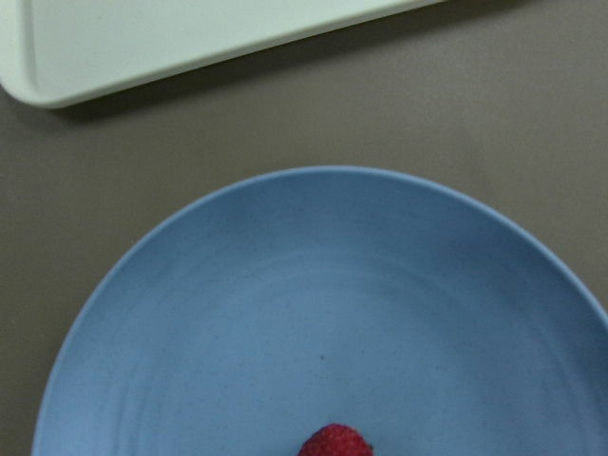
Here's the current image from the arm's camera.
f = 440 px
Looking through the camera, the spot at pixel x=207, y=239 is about 18.5cm away.
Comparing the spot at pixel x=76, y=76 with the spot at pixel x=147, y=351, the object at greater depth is the spot at pixel x=76, y=76.
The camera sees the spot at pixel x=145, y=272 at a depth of 18.1cm.
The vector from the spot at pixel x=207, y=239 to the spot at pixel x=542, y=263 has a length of 12.9cm.
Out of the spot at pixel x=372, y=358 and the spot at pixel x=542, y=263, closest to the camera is the spot at pixel x=542, y=263.
